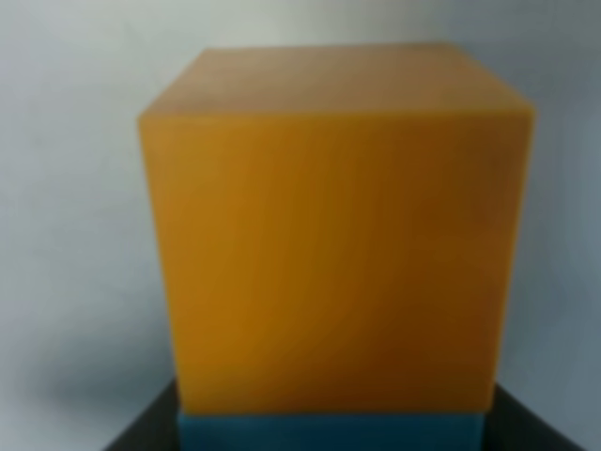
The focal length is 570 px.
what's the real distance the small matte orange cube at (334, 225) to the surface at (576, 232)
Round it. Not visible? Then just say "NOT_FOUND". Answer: approx. 6 cm
